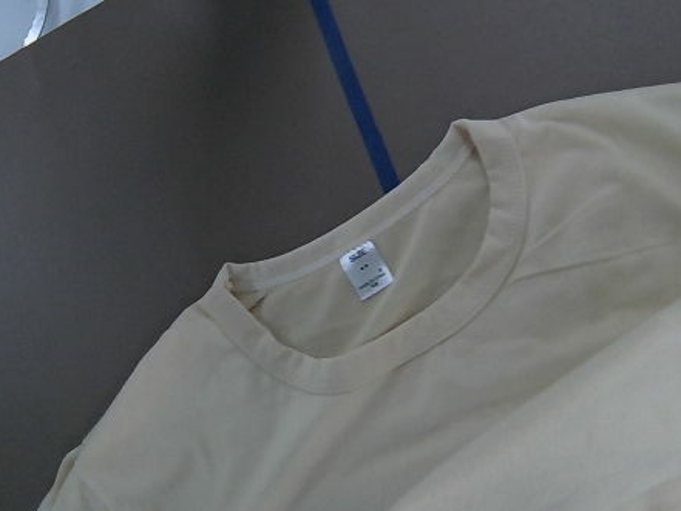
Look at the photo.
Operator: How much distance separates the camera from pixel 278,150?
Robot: It's 407 mm away.
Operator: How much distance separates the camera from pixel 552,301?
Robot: It's 351 mm away.
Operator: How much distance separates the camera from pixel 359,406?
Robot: It's 374 mm away.
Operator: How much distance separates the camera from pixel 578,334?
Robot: It's 344 mm away.
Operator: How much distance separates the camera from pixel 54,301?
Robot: It's 442 mm away.
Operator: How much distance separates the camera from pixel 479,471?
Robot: It's 224 mm away.
